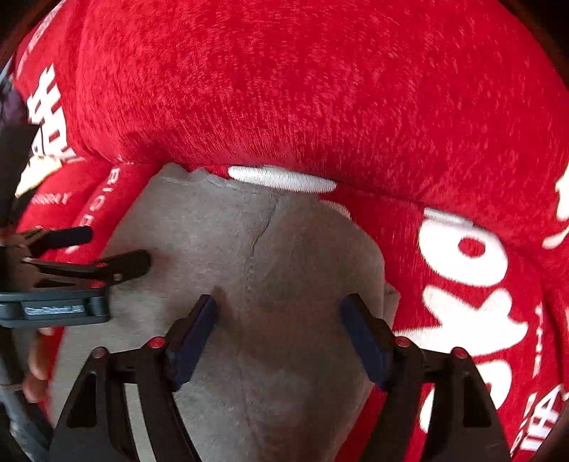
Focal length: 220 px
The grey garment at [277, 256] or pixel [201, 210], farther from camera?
pixel [201, 210]
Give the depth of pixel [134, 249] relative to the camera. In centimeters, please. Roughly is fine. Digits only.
15
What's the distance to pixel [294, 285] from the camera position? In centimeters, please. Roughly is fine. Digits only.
12
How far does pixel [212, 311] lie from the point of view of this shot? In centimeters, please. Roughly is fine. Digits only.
11
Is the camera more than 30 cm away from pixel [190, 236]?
no
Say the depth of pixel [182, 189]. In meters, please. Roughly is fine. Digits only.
0.18
